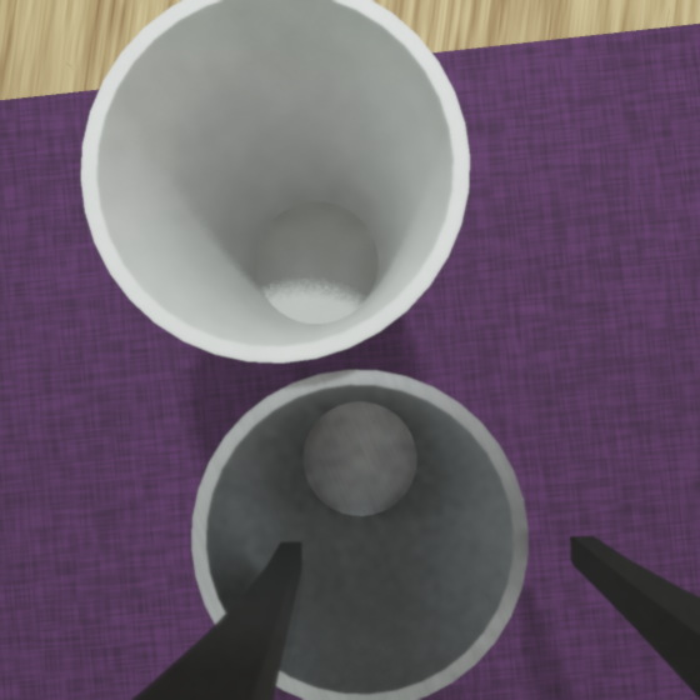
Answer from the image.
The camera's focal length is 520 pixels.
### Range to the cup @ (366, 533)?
approximately 17.8 cm

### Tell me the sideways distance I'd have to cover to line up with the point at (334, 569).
2.7 cm to the left

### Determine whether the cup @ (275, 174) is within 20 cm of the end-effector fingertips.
yes

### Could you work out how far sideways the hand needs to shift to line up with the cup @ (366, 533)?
1.6 cm to the left

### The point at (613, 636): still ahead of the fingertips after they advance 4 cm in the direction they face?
yes

